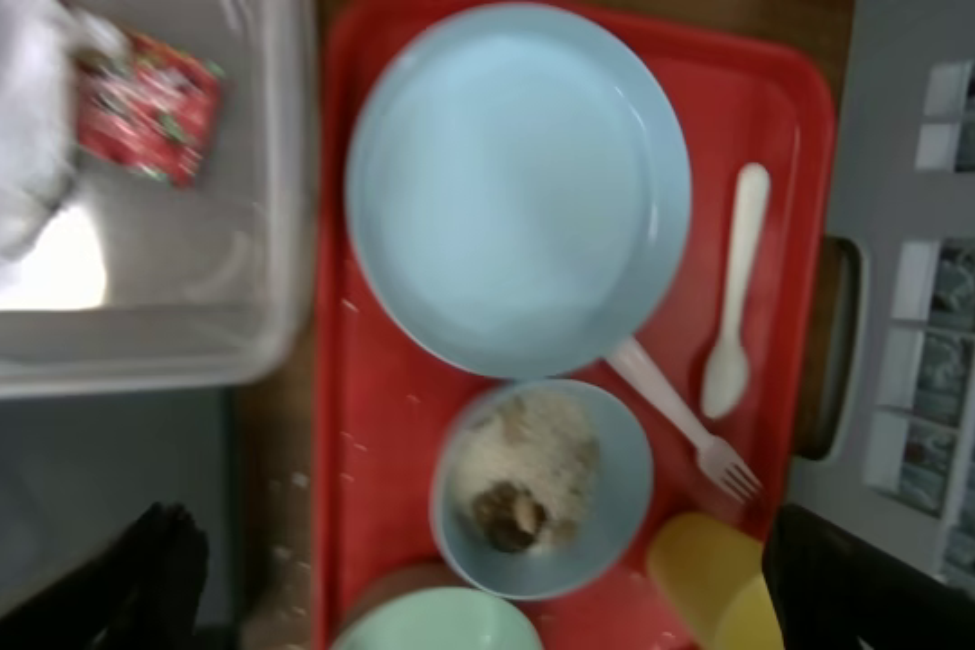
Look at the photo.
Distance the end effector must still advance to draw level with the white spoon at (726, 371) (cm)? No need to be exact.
25
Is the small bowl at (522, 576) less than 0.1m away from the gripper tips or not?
no
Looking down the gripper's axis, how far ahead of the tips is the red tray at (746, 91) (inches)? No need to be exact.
12
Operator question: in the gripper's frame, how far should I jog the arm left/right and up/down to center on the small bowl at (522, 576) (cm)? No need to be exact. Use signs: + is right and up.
(2, -19)
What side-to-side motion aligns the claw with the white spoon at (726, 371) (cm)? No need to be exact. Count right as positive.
15
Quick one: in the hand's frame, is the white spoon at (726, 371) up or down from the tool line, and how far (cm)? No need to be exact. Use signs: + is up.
-11
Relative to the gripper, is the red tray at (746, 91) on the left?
no
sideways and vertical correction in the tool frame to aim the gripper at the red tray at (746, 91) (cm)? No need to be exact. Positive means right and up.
(15, 5)
